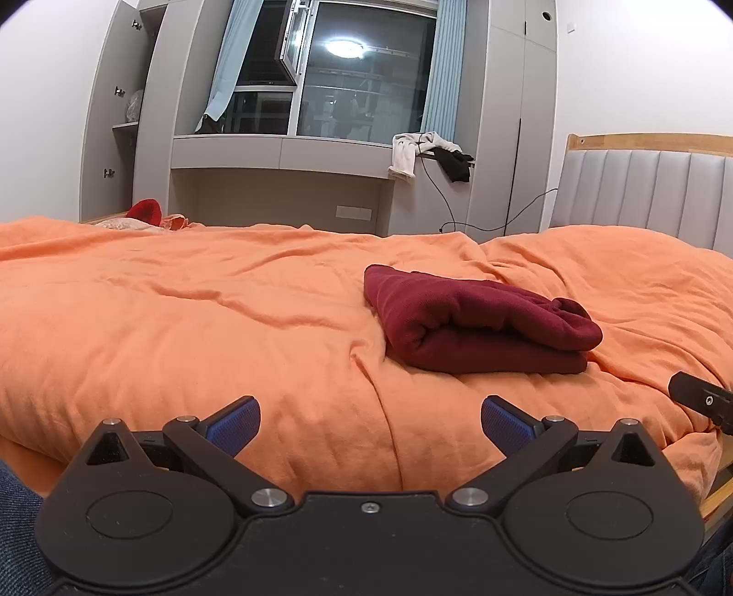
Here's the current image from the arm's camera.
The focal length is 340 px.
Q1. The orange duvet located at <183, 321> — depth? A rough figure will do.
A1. approx. 26 centimeters

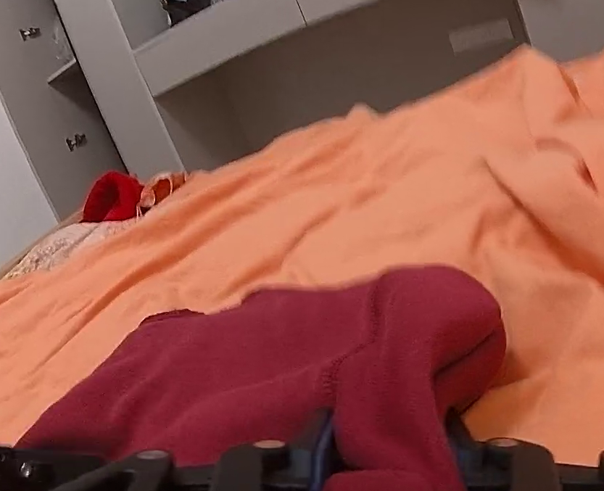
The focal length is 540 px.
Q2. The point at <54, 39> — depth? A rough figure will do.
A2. approx. 221 centimeters

